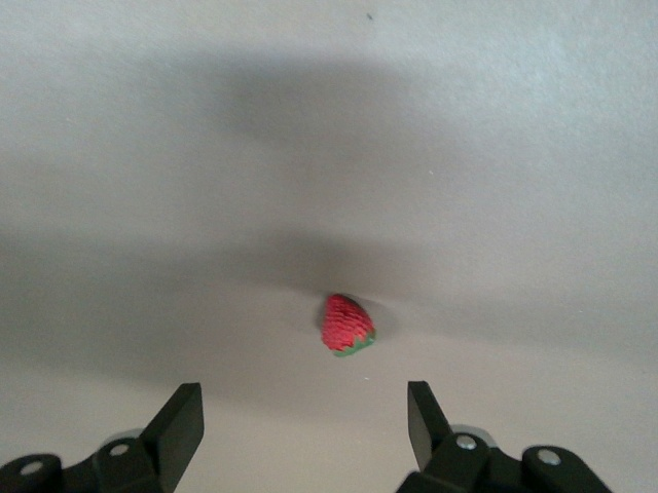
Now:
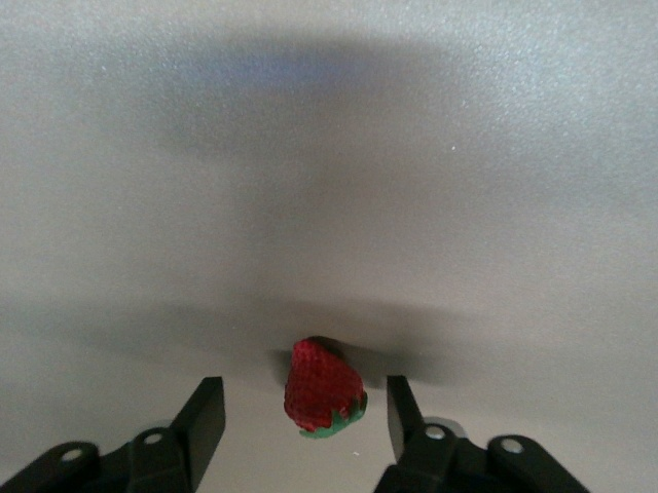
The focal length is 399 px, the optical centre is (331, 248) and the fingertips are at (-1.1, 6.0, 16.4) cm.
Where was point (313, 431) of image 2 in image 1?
[340, 350]
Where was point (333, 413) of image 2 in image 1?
[354, 334]
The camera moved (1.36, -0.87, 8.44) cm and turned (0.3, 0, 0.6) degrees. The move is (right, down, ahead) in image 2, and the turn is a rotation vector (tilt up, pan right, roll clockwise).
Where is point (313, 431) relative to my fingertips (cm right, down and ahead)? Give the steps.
Same point in image 1: (340, 350)
Lens distortion: small
Corrected for the turn = (340, 350) rotated by (-0.3, 0, -0.6) degrees = (341, 352)
Shift in y = 352 − 431 = -79 px
Pixels from centre = 352 − 248 = 104 px
Depth = (focal length × move down − pixels from centre × move ahead) ÷ shift = (399 × (-0.87) − 104 × 8.44) ÷ (-79) = (-347.13 − 877.76) ÷ (-79) = -1224.89 ÷ (-79) = 15.5 cm
Right of the camera = (x − centre x) × depth ÷ focal length = (313 − 331) × 15.5 ÷ 399 = -0.7 cm
Down from the camera = (y − centre y) × depth ÷ focal length = (431 − 248) × 15.5 ÷ 399 = 7.1 cm
From the fingertips = (right, down, depth) − fingertips = (-0.7, 7.1, 15.5) − (-1.1, 6.0, 16.4) = (0.4, 1.1, -0.9) cm
Between the fingers? maybe
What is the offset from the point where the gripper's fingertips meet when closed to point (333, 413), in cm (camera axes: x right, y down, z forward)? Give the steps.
Same point in image 1: (354, 334)
Lens distortion: small
Corrected for the turn = (354, 334) rotated by (-0.3, 0, -0.6) degrees = (355, 336)
Shift in y = 336 − 413 = -77 px
Pixels from centre = 336 − 248 = 88 px
Depth = (focal length × move down − pixels from centre × move ahead) ÷ shift = (399 × (-0.87) − 88 × 8.44) ÷ (-77) = (-347.13 − 742.72) ÷ (-77) = -1089.85 ÷ (-77) = 14.2 cm
Right of the camera = (x − centre x) × depth ÷ focal length = (333 − 331) × 14.2 ÷ 399 = 0.1 cm
Down from the camera = (y − centre y) × depth ÷ focal length = (413 − 248) × 14.2 ÷ 399 = 5.9 cm
From the fingertips = (right, down, depth) − fingertips = (0.1, 5.9, 14.2) − (-1.1, 6.0, 16.4) = (1.2, -0.1, -2.2) cm
Between the fingers? yes
